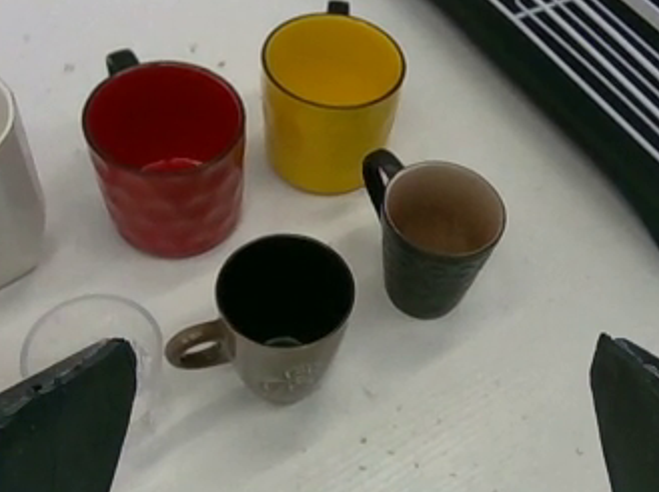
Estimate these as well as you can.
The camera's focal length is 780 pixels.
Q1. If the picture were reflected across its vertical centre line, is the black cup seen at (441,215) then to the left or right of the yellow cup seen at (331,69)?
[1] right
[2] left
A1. [2]

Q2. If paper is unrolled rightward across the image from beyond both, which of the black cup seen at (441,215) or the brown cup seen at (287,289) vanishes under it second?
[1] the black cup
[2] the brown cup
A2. [1]

